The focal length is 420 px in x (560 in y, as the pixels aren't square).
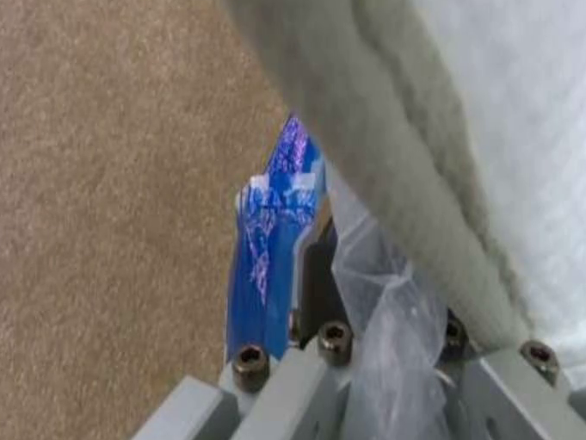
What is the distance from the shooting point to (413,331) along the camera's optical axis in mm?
98

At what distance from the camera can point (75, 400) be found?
12.80 inches

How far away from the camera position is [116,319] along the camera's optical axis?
0.345m

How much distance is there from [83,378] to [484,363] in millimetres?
327

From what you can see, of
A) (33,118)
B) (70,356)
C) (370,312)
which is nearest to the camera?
(370,312)

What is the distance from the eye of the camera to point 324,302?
11.6cm

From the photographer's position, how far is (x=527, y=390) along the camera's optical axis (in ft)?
0.249

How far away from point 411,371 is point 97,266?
322 mm

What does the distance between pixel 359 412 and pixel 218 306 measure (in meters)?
0.279

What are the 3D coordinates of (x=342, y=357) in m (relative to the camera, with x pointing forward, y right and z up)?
(0.096, 0.011, -0.024)

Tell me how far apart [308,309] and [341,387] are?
2.6 centimetres

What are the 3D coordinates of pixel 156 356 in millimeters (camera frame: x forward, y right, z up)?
(342, -111, -83)

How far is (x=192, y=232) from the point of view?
1.226 ft

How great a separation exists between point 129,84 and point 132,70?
12 millimetres

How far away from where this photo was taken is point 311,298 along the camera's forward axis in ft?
0.385

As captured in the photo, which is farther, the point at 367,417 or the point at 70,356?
the point at 70,356

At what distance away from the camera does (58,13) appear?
1.361 ft

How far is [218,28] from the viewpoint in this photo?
0.436m

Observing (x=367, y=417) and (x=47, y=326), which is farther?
(x=47, y=326)

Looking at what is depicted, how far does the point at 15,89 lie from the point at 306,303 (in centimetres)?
38.3

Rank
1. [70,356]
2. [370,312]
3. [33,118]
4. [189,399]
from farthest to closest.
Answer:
[33,118]
[70,356]
[370,312]
[189,399]

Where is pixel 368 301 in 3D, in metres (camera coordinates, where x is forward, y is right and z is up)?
(0.108, 0.020, -0.016)

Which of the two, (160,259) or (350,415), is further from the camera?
(160,259)
